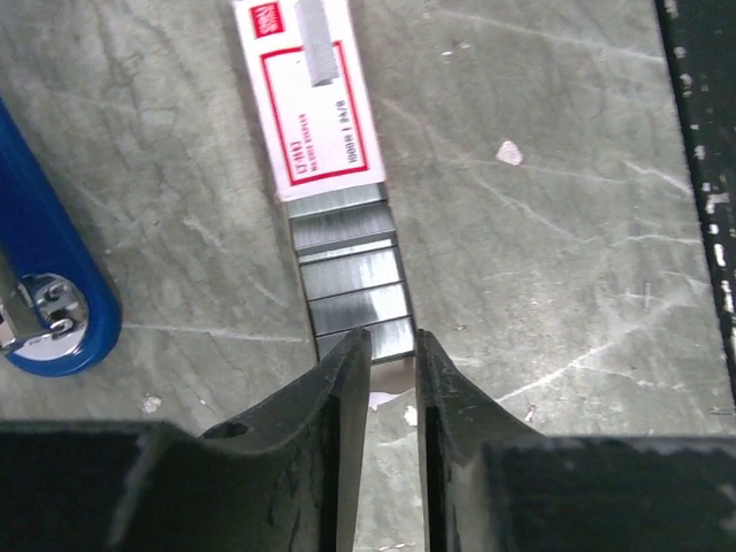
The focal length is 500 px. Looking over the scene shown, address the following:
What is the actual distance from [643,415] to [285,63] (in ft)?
0.63

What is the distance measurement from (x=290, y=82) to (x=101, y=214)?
80mm

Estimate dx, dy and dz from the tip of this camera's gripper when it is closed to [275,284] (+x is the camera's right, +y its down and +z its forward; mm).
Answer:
(-41, -15, 35)

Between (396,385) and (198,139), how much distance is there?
0.11m

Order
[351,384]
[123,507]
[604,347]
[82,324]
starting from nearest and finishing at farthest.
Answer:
[123,507] < [351,384] < [82,324] < [604,347]

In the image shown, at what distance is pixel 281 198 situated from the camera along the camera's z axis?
0.17m

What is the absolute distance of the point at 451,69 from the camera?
0.18 meters

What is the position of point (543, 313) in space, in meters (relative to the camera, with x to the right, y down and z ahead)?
(0.069, 0.015, 0.190)

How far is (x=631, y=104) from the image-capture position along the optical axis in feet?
0.61

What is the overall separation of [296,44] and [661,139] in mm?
145

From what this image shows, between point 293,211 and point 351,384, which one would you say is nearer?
point 351,384

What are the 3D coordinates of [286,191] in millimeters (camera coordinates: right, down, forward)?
(-26, -28, 166)

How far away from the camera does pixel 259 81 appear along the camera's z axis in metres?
0.16

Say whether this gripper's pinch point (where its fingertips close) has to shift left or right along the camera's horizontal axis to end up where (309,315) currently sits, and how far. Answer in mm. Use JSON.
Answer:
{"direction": "left", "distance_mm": 28}

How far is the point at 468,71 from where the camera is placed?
18.4cm

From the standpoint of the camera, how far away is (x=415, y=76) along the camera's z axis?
0.18 meters

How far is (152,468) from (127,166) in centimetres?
16.8

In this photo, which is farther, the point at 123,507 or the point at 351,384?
the point at 351,384

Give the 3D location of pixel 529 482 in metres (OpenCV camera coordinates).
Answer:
(0.011, 0.013, 0.031)

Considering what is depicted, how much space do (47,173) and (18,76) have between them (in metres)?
0.03

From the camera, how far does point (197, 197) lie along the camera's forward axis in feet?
0.59

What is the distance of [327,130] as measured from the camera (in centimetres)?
16.3

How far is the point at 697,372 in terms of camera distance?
195mm

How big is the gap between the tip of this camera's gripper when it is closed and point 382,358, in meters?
0.03

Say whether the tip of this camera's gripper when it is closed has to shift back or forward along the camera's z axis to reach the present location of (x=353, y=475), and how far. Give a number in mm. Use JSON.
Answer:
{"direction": "back", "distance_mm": 46}

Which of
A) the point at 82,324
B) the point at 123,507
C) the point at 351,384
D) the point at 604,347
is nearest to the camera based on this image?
the point at 123,507

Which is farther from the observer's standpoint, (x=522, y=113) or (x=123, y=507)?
(x=522, y=113)
